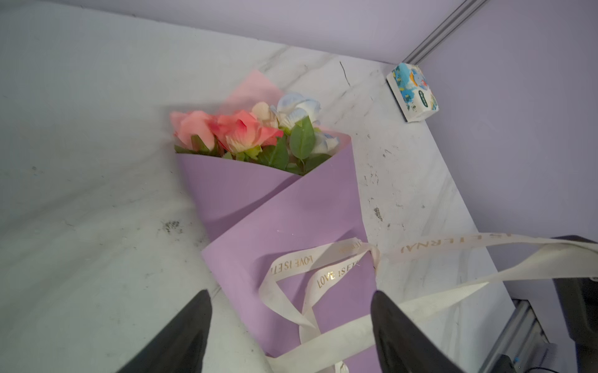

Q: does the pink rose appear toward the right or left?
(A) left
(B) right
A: (A) left
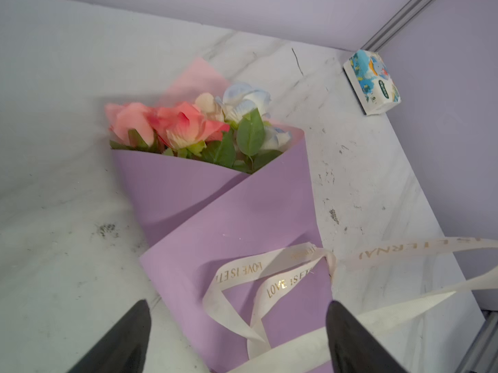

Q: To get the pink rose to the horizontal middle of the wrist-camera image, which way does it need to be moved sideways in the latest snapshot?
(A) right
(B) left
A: (A) right
